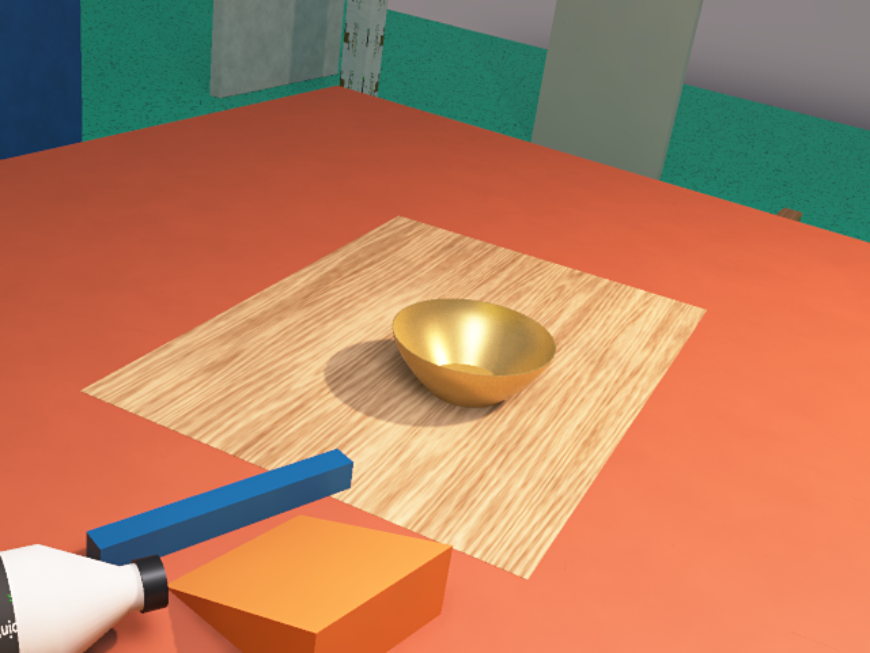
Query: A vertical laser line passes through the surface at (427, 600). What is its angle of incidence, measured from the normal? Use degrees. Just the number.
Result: 90
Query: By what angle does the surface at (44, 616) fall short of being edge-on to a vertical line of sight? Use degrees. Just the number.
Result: 36
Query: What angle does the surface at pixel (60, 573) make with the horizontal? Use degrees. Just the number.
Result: 33
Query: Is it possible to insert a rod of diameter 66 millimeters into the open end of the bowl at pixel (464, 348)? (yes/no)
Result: Yes.
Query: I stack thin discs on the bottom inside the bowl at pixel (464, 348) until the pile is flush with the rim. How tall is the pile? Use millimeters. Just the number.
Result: 48
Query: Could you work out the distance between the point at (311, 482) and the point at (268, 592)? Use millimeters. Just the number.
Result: 128
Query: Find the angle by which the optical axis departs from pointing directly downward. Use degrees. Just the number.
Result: 64
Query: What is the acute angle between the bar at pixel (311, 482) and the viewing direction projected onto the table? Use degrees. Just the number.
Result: 46
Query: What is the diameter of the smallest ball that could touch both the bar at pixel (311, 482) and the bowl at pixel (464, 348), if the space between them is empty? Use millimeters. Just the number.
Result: 116
